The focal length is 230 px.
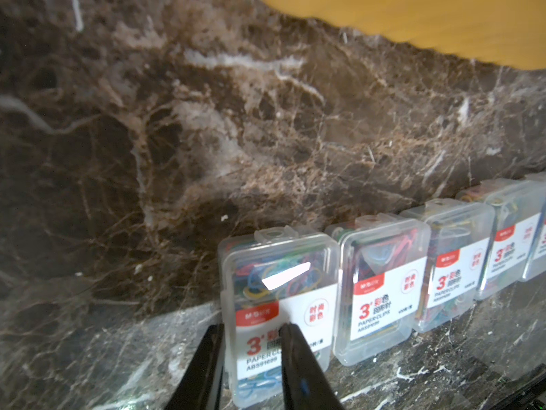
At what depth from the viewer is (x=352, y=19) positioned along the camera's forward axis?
10.0 cm

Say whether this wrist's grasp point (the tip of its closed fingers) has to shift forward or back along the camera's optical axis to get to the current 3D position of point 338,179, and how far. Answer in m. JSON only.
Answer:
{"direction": "forward", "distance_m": 0.026}

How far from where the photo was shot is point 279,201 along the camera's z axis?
0.360ft

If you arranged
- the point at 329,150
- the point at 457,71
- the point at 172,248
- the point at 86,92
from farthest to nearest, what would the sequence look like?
the point at 457,71, the point at 329,150, the point at 172,248, the point at 86,92

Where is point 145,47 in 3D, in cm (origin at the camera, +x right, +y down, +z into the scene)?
(-4.2, -4.9, 7.2)

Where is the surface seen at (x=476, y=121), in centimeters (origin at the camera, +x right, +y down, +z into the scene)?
(12.5, -4.9, 15.5)

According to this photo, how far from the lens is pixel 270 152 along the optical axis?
0.333 feet

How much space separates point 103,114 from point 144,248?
0.048 m

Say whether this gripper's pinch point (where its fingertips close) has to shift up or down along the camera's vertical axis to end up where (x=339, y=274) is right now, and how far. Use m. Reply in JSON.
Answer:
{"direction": "up", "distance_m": 0.020}

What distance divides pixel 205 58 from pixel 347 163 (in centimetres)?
8.0

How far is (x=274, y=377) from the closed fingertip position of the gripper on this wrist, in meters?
0.023

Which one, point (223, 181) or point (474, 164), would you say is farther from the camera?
point (474, 164)

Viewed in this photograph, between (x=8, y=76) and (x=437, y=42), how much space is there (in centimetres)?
17.6

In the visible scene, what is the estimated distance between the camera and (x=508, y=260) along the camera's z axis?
0.544 ft

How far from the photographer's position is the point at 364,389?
18.8 cm

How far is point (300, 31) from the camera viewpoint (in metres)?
0.093

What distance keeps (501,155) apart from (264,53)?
18.7 centimetres

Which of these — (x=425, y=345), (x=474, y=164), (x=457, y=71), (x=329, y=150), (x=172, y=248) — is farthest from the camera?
(x=425, y=345)

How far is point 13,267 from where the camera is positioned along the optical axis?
71 millimetres

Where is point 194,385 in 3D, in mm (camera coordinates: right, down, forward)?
(-22, 47, 62)

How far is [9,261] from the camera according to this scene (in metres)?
0.070

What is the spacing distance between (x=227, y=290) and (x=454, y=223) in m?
0.128

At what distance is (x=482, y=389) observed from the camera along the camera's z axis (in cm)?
29.9

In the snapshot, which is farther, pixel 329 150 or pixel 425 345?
pixel 425 345

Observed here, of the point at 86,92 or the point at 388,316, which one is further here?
the point at 388,316

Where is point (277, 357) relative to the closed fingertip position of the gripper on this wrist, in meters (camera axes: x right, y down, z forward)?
(0.011, 0.010, 0.003)

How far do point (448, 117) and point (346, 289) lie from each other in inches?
4.44
